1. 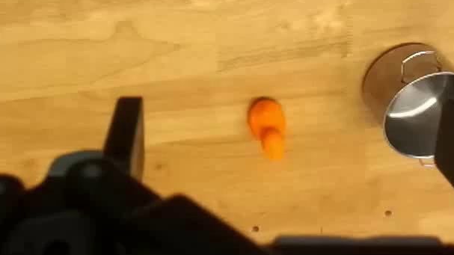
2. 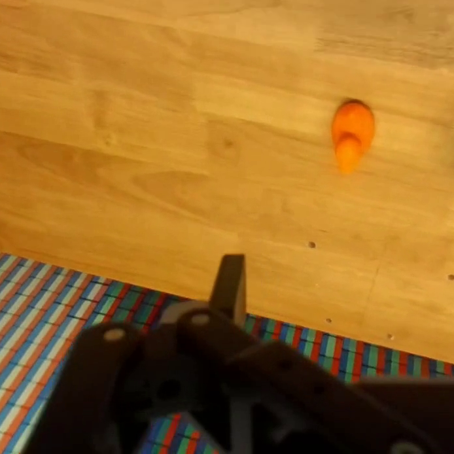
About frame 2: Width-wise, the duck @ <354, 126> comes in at 3.8 centimetres.
